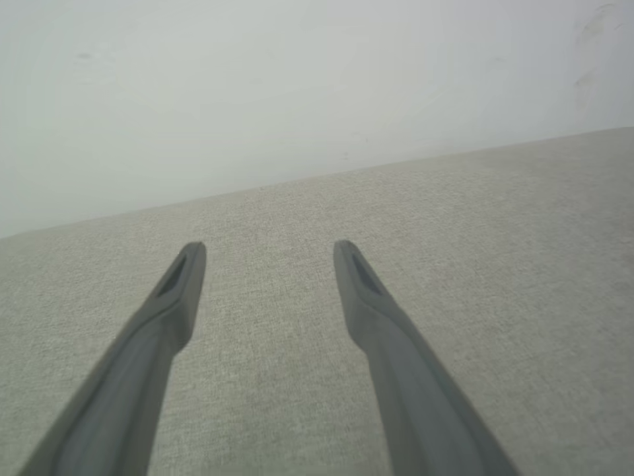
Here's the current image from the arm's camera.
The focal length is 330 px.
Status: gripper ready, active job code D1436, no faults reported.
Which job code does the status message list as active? D1436
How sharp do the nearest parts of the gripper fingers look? The nearest parts of the fingers look soft and out of focus.
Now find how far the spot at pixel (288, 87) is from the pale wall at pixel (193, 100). 151 millimetres
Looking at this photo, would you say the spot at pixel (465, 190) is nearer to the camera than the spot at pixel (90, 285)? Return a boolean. False
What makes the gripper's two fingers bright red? They aren't red; they're grey.
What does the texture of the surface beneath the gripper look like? It has a fine, speckled, fabric-like texture.
